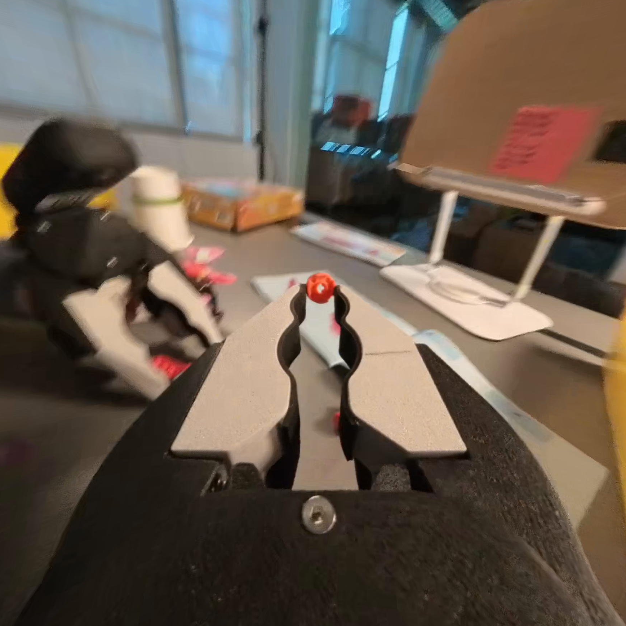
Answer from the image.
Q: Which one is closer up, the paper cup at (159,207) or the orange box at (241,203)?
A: the paper cup
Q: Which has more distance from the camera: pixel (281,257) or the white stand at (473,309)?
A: pixel (281,257)
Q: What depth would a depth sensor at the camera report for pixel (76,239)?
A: ~207 mm
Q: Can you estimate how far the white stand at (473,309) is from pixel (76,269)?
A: ~448 mm
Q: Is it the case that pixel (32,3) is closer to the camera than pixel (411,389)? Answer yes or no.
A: no
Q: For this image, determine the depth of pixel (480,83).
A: ~390 mm
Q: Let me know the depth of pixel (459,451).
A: ~63 mm
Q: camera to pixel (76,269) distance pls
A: ~200 mm
